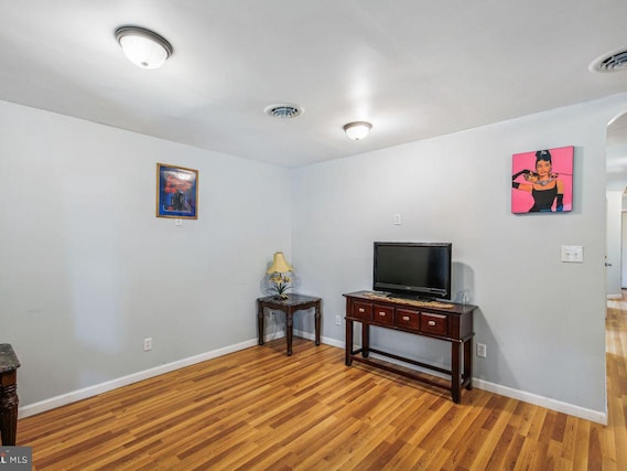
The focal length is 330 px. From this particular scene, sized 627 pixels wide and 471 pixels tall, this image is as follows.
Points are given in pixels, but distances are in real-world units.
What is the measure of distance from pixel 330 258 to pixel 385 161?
1.34 m

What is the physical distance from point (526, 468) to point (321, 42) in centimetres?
261

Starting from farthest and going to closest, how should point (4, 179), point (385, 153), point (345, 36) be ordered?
point (385, 153) > point (4, 179) > point (345, 36)

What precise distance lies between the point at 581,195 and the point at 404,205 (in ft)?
4.66

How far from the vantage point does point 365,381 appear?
10.1 ft

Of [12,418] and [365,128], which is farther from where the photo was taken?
[365,128]

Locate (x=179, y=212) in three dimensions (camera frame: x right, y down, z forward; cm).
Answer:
(-139, -24, 337)

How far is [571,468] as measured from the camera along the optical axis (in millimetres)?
1914

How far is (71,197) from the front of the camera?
2.65 m

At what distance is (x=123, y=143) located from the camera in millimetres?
2968

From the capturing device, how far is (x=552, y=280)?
2584mm

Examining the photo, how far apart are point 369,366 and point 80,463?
2.46 m

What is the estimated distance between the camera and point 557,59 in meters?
1.83

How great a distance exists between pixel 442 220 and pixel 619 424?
193cm

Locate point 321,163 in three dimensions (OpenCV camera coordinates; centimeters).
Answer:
(10, -92, 423)

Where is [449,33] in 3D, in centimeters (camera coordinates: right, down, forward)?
(65, -97, 160)

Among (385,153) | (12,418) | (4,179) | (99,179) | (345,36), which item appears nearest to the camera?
(345,36)

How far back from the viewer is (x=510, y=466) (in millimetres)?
1938

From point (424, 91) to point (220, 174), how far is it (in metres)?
2.40

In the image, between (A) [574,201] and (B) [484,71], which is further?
(A) [574,201]

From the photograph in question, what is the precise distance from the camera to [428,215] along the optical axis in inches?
129

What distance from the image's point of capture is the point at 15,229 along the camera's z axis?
7.88 feet

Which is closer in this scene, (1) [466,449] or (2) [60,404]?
(1) [466,449]
